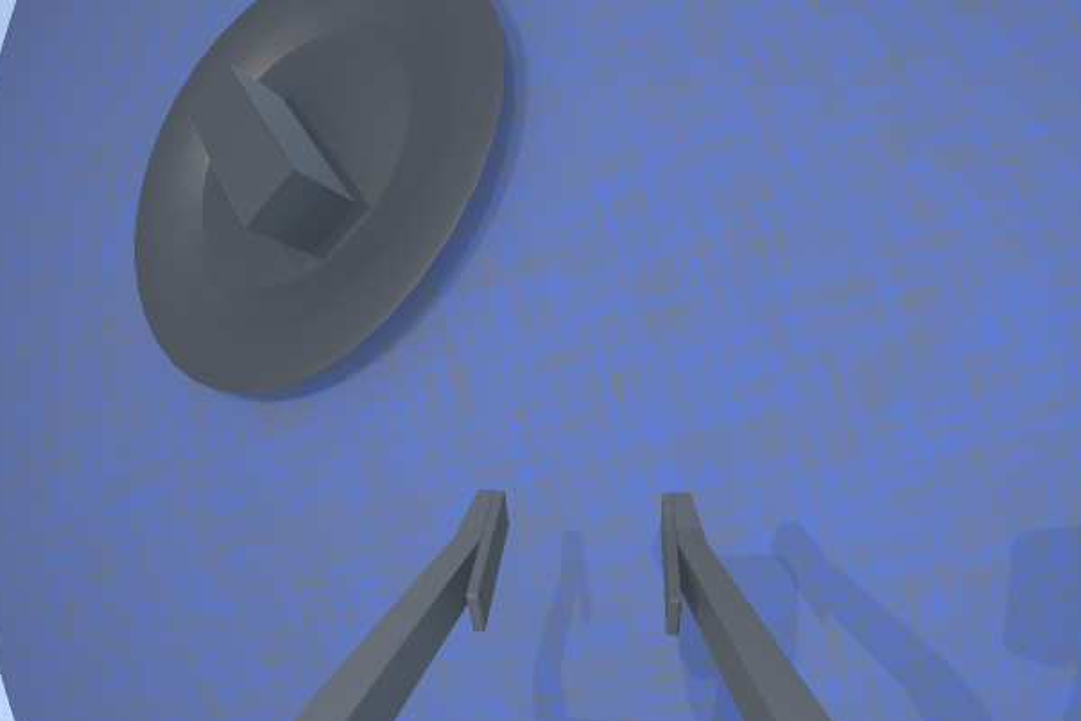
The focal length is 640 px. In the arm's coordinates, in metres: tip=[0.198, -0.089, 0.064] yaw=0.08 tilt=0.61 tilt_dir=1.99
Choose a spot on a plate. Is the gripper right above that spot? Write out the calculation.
Plate: pixel (379, 137)
Spot straight below the gripper: (647, 489)
Gap right in the image: about -0.120 m
Gap up in the image: about 0.147 m
Image right, in the arm's axes = (cos(yaw), sin(yaw)) = (cos(0.08), sin(0.08)) = (0.997, 0.080)
Image up, in the arm's axes = (-sin(yaw), cos(yaw)) = (-0.080, 0.997)
Move = gap right * image right + gap up * image up = -0.120 * (0.997, 0.080) + 0.147 * (-0.080, 0.997) = (-0.131, 0.137) m
New position = tip + move = (0.198, -0.089) + (-0.131, 0.137) = (0.067, 0.048) m
Distance to move = sqrt((-0.131)^2 + 0.137^2) = 0.190 m
Lined up (within 0.02 m)? 0.190 >= 0.02, so no
